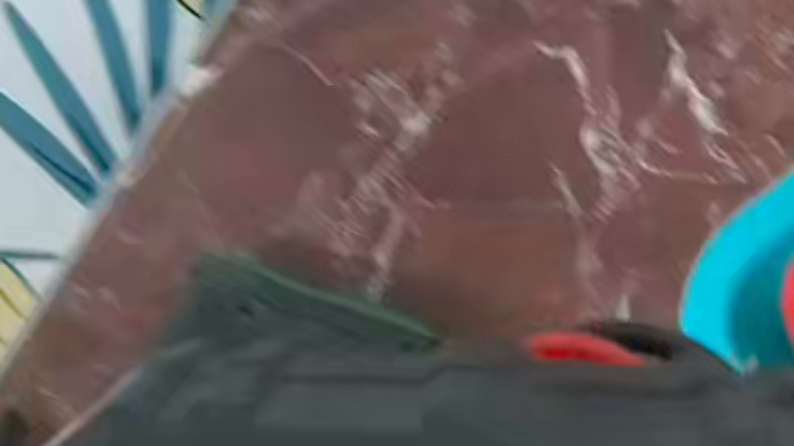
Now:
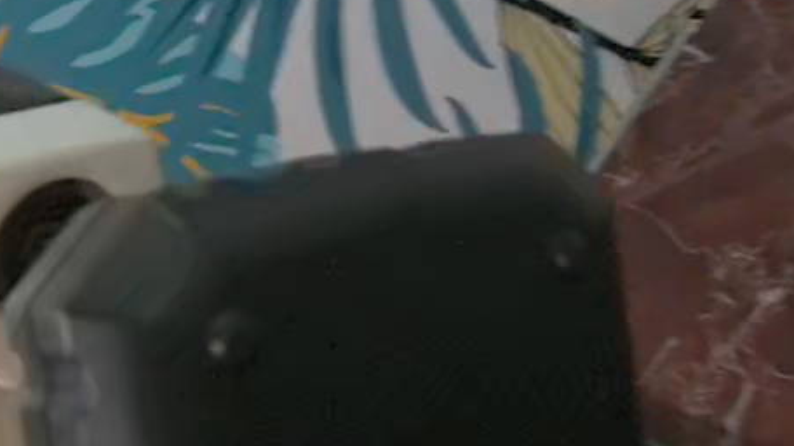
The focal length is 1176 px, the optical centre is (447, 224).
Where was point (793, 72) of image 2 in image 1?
out of view
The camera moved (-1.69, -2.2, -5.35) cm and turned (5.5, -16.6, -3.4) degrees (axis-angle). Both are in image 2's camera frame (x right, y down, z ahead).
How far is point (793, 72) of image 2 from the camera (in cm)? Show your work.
Match in image 1: out of view, so can't triangulate
Estimated depth ~ 68.7 cm
